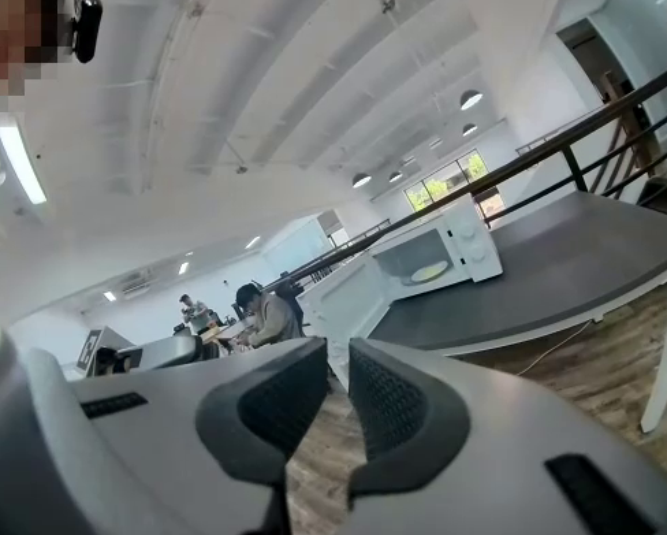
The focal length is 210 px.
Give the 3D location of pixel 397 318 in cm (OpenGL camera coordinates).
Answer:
(23.1, -18.8, -73.8)

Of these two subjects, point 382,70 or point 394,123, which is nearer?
point 382,70

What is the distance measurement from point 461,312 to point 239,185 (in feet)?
16.363

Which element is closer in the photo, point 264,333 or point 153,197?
point 264,333

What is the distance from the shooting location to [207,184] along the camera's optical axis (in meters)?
3.824

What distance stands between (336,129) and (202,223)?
396.7cm

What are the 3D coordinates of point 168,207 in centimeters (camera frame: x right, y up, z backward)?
(-321.6, 108.4, -328.2)

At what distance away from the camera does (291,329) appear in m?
1.889

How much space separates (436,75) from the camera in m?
3.355

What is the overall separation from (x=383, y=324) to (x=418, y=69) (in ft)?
17.776

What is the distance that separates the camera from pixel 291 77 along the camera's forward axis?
254.7cm

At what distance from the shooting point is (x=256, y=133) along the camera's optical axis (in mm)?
3514

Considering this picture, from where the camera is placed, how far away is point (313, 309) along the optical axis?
60.4cm

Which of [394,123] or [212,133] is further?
[394,123]

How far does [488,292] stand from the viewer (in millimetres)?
548

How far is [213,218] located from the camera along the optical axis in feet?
12.746

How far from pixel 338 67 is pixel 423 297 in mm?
4177
